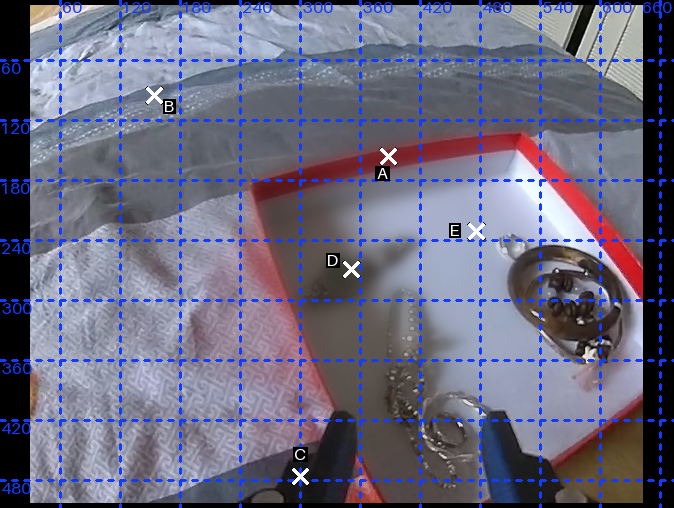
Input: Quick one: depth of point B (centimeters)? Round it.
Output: 41cm
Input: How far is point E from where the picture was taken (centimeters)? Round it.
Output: 27cm
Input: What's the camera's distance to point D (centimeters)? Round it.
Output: 24cm
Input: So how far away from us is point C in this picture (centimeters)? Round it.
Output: 8cm
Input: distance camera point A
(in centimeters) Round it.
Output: 26cm
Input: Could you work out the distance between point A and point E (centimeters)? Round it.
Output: 8cm
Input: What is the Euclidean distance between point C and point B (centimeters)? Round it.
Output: 45cm
